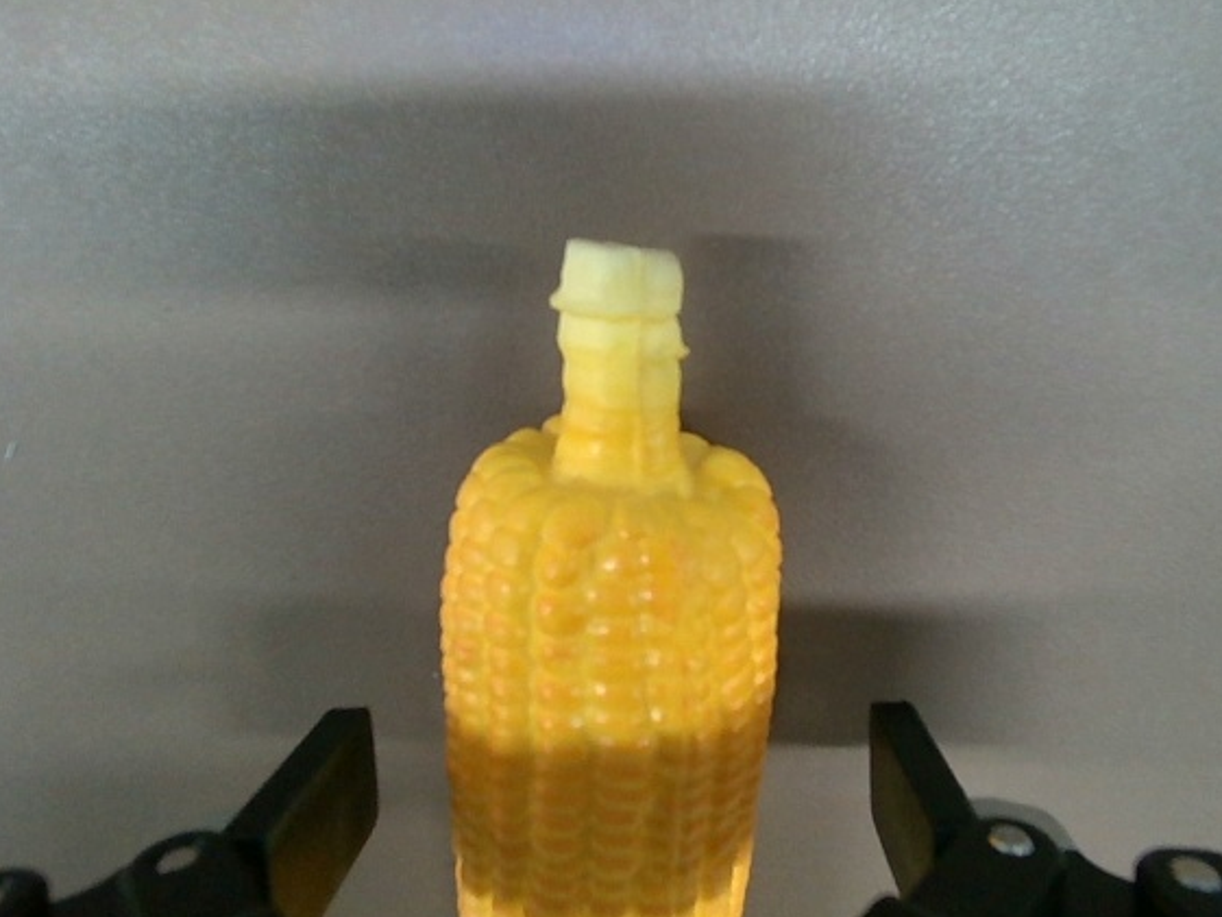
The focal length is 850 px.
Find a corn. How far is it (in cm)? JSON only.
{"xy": [615, 547], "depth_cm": 11.2}
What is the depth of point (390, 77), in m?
0.133
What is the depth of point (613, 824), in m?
0.118
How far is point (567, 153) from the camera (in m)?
0.135
